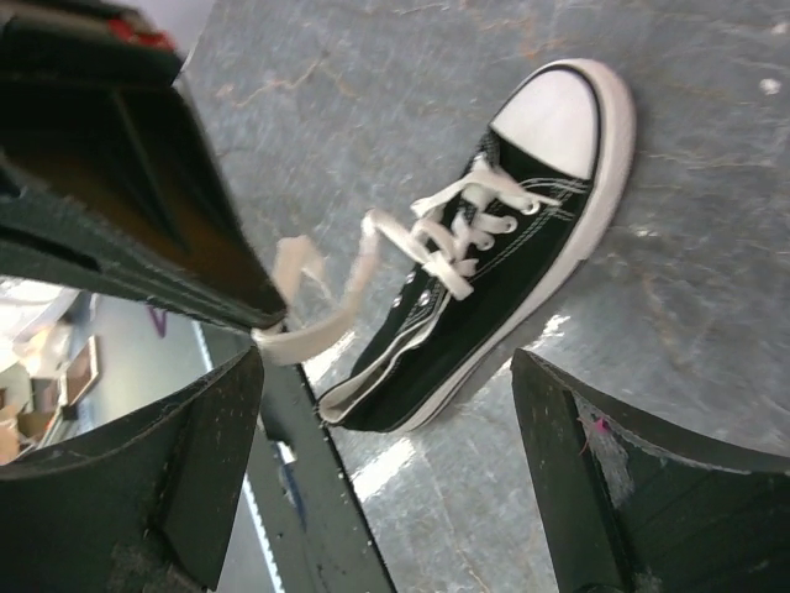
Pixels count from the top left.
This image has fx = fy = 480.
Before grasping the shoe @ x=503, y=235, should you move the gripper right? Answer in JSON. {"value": true}
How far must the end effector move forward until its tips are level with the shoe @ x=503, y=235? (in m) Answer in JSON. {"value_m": 0.120}
